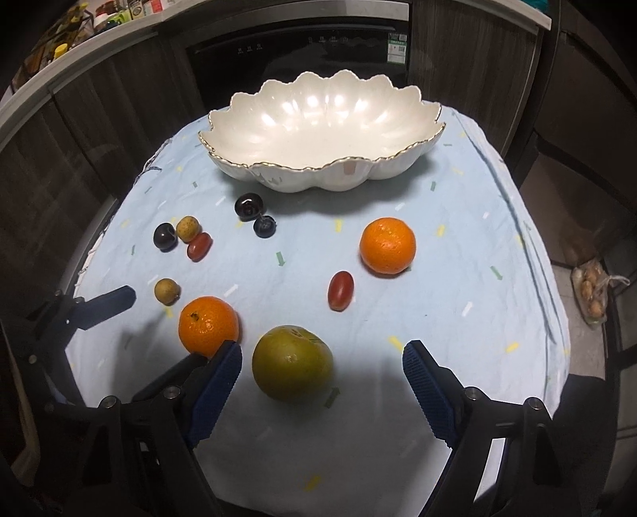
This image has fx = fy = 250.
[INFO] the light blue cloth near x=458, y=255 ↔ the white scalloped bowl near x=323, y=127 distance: 250 mm.
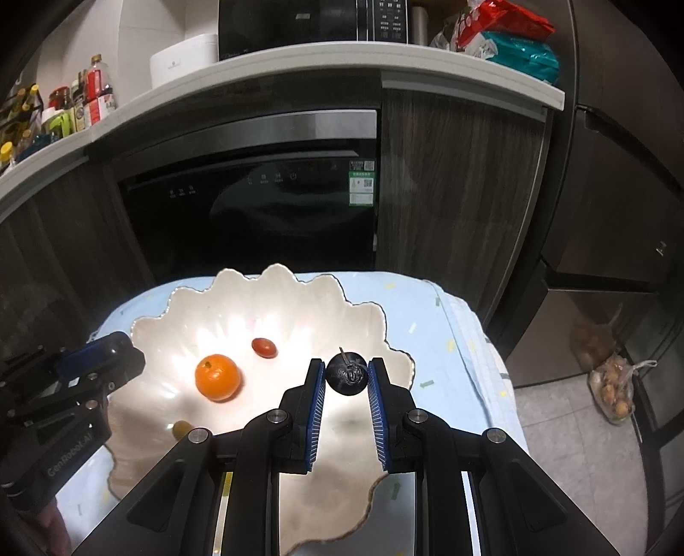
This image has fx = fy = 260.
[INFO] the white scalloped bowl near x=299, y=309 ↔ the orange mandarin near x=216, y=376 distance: 110 mm.
